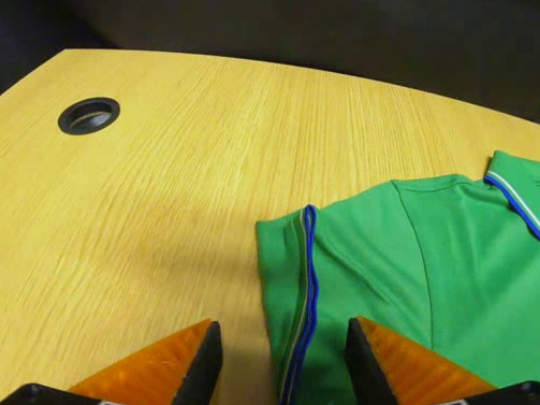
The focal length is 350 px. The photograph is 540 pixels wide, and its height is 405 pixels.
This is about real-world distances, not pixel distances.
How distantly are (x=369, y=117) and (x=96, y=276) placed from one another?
0.788ft

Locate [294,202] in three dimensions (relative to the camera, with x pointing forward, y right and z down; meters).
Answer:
(0.198, 0.014, 0.000)

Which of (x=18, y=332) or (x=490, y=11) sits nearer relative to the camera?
(x=18, y=332)

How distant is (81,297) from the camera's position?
14.2cm

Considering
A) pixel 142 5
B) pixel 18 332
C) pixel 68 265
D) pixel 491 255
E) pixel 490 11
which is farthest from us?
pixel 142 5

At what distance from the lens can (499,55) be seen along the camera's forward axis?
0.262 metres

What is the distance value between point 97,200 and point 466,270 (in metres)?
0.218

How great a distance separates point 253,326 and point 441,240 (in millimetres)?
120

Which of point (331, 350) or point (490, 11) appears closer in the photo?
point (331, 350)

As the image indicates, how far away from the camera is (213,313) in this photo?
0.484ft

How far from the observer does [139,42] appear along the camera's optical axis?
1.047 ft

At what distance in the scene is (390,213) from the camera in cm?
19.5

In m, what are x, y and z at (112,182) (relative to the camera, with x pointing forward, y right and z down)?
(0.195, -0.097, -0.013)

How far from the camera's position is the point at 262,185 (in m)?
0.205

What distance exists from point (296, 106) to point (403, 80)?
135mm

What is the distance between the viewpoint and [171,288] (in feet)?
0.504

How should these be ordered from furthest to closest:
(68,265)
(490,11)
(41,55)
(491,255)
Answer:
(41,55)
(490,11)
(491,255)
(68,265)

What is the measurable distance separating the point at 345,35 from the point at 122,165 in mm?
240

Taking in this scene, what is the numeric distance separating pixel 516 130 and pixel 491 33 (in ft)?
0.394

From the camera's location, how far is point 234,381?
0.129 m

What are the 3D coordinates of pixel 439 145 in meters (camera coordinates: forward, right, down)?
(0.253, 0.139, -0.052)

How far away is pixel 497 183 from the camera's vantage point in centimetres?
21.9

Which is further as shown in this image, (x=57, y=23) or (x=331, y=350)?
(x=57, y=23)
